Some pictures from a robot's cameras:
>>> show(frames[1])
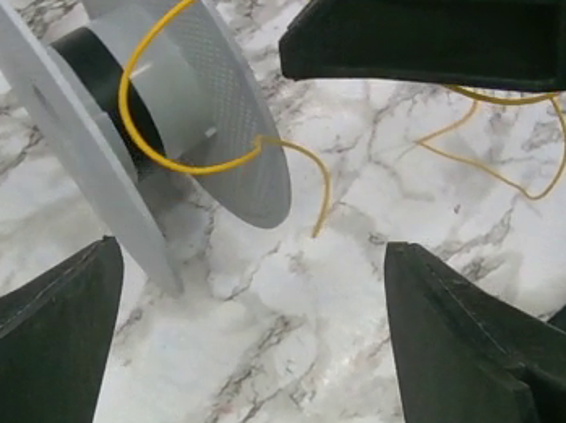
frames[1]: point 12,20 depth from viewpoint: 22.1 centimeters
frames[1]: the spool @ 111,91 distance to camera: 28.4 centimeters
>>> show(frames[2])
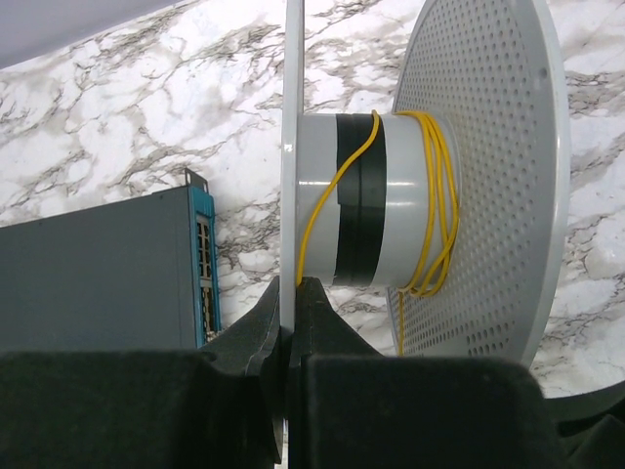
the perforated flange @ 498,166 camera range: 11.6 centimeters
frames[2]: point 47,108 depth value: 50.9 centimeters
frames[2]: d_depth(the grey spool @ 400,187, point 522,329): 4.3 centimeters
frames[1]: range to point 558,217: 49.7 centimeters
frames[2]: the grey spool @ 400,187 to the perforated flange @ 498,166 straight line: 3.8 centimeters
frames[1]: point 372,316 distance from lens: 44.5 centimeters
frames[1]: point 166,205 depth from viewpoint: 42.2 centimeters
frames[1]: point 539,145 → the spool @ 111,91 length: 35.9 centimeters
